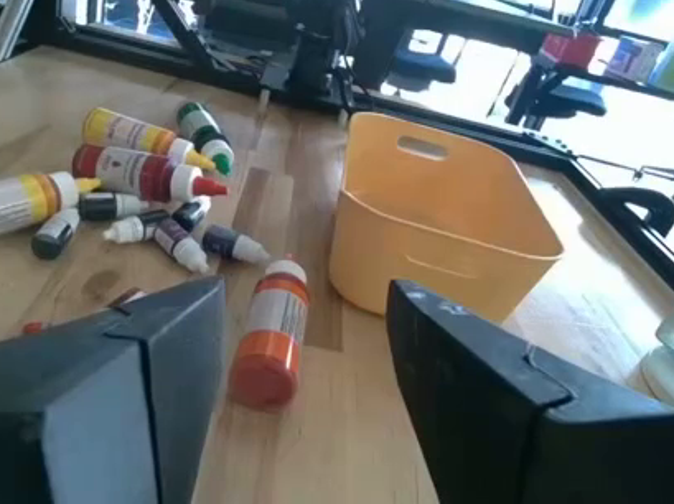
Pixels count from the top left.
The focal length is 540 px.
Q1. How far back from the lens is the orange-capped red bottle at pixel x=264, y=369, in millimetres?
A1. about 257 mm

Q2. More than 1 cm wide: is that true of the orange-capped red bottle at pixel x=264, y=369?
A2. yes

